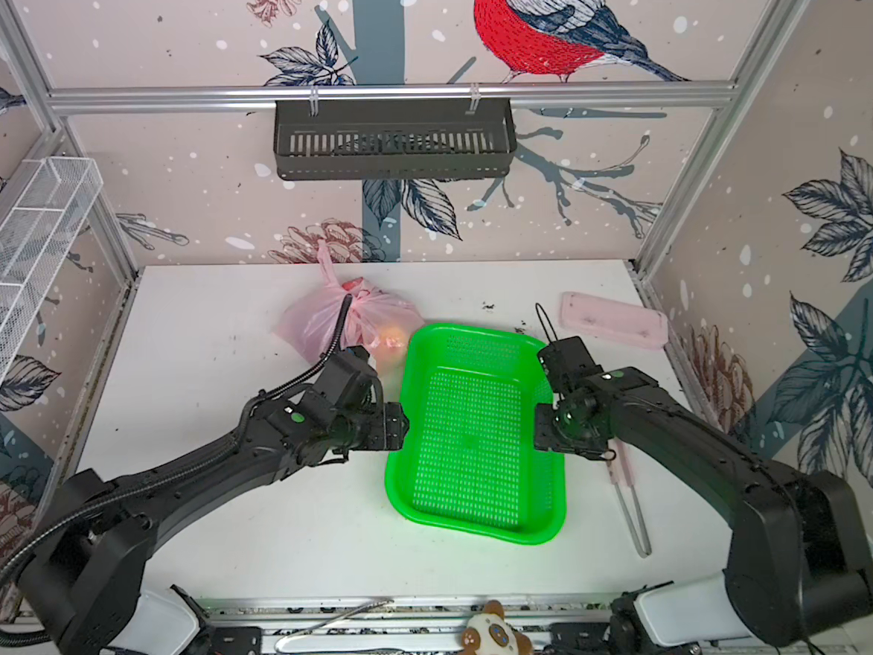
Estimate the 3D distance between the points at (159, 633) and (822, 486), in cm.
64.6
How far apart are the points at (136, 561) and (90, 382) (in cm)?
78.5
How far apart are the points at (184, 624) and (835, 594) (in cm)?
62.2
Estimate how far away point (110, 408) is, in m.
1.02
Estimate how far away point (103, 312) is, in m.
1.20
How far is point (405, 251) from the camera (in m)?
1.27
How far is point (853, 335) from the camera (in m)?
0.73
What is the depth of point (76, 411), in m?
1.07
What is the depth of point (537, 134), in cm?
105.3
